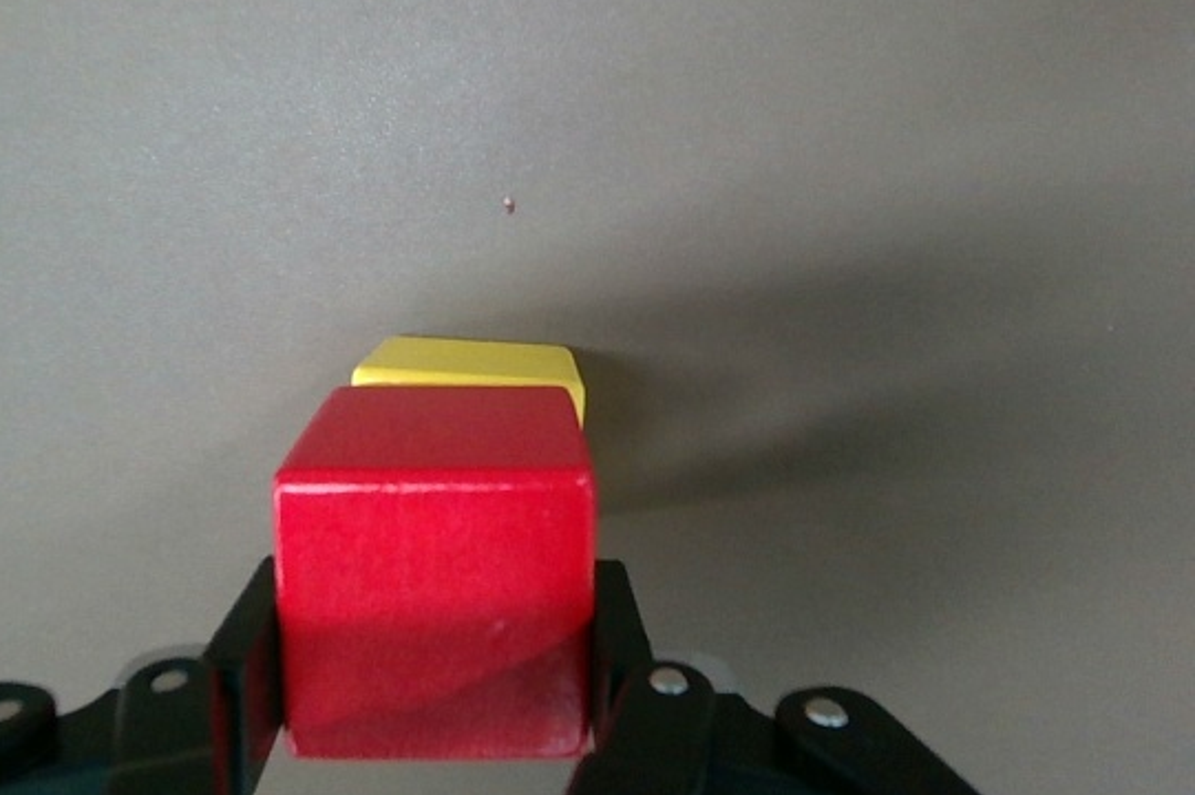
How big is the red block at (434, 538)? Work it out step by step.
Physical size ~ 6.3 cm
Opposite edges: (434, 387), (434, 756)
Size in pixels = 756 - 387 = 369 px
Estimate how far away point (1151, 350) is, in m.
0.213
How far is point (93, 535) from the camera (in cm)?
22.4
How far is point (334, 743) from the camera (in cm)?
13.3
